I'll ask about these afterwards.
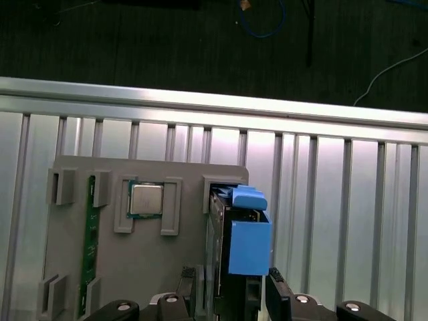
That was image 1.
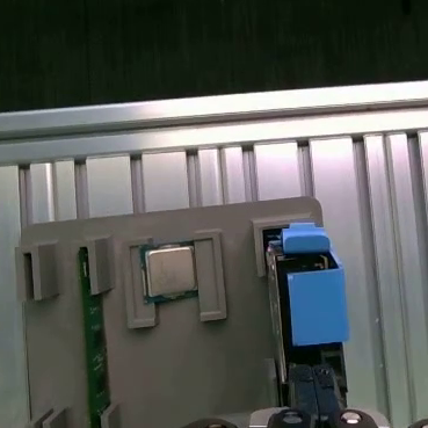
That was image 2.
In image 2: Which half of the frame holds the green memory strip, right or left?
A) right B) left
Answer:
B) left
